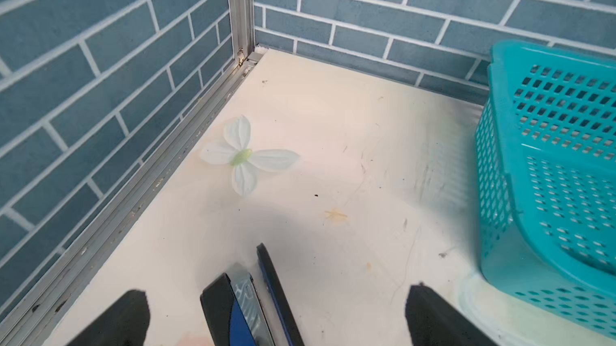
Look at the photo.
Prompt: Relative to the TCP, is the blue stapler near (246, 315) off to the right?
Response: no

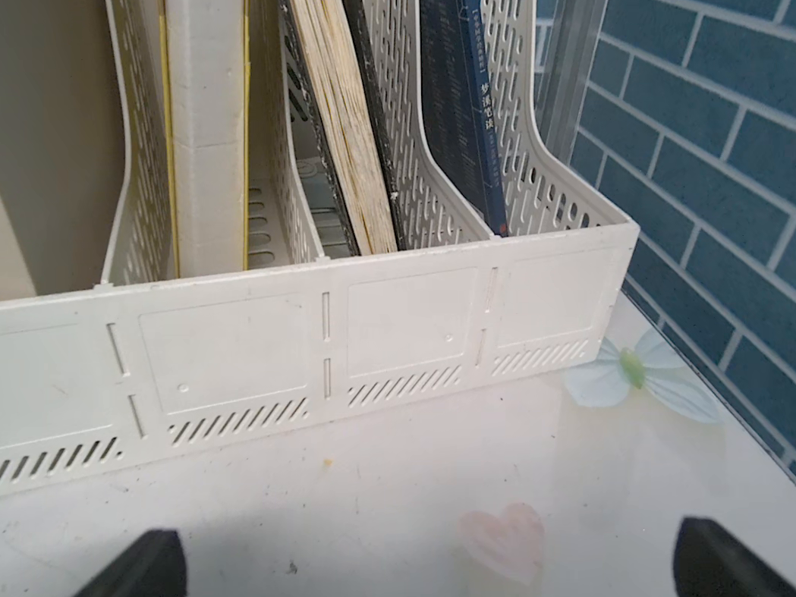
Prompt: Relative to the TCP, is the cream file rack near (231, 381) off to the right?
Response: no

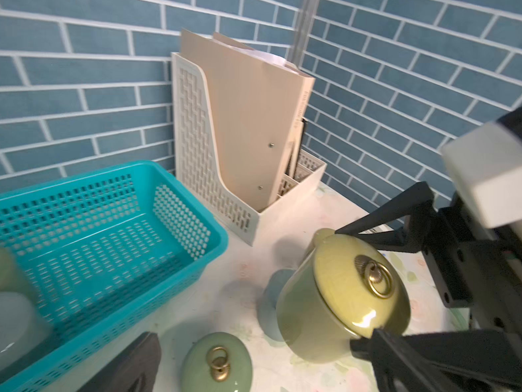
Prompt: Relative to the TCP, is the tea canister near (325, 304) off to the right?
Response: yes

